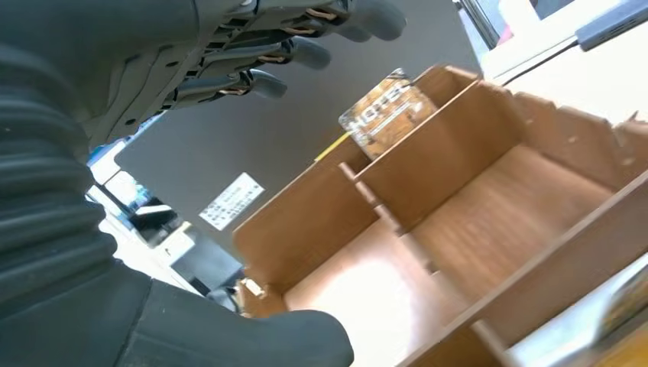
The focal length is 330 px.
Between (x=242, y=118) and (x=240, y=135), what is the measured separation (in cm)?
1.6

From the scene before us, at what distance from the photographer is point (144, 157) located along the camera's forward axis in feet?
0.965

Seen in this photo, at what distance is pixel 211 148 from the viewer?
310mm

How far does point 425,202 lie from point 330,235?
6.9 cm

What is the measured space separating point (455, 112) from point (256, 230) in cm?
14.9

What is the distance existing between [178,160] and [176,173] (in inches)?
0.54

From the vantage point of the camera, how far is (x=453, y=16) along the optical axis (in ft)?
1.105

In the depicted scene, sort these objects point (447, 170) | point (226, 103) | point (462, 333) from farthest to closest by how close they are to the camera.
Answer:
1. point (226, 103)
2. point (447, 170)
3. point (462, 333)

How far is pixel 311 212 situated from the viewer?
228mm

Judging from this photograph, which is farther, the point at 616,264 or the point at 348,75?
the point at 348,75

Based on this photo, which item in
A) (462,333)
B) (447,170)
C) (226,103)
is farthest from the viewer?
(226,103)

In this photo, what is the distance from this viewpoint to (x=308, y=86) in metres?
0.320

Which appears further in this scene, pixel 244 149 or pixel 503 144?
pixel 244 149

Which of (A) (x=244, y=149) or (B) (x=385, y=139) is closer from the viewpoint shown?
(B) (x=385, y=139)

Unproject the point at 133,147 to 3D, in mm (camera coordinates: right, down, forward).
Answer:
(-170, -34, 288)

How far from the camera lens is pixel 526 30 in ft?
1.534

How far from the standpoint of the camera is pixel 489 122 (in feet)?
0.662

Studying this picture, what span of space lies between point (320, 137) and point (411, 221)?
15.9 cm

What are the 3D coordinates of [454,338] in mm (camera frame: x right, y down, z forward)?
(48, 56, 122)

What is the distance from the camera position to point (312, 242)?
0.234 meters

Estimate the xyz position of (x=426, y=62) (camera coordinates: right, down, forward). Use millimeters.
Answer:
(105, -131, 345)

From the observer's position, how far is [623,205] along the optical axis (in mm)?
118

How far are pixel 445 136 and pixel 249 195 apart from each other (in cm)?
21.0
